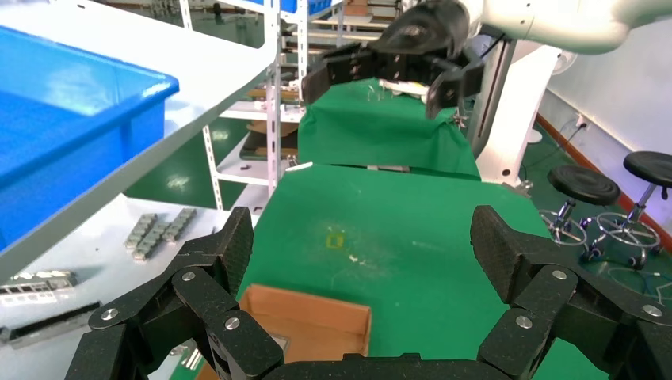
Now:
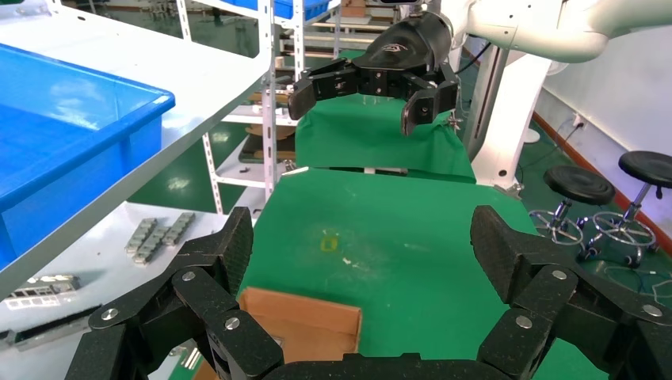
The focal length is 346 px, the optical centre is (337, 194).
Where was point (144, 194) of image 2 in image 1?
[143, 189]
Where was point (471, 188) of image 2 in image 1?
[477, 186]
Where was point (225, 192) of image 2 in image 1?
[225, 190]
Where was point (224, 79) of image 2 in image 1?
[228, 69]
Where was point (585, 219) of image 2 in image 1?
[588, 220]
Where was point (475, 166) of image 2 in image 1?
[480, 165]
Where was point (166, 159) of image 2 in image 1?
[168, 148]
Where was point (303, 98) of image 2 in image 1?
[317, 81]
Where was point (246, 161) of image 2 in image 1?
[247, 158]
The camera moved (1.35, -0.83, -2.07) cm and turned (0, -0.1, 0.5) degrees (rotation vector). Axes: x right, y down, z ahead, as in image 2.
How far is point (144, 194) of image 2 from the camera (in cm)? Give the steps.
Same point in image 1: (143, 189)
Lens distortion: small
With the camera's turn undone = (143, 189) rotated by (0, 0.1, -0.5) degrees = (144, 191)
Parallax in y = 191 - 194 = -3 px, too small to triangulate
Depth ≈ 227.4 cm
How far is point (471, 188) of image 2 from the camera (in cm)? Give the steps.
Same point in image 1: (477, 186)
Lens distortion: small
With the camera's turn undone = (477, 186) rotated by (0, 0.1, -0.5) degrees = (478, 185)
Parallax in x = 478 - 471 = 7 px, too small to triangulate
Depth ≈ 89.1 cm
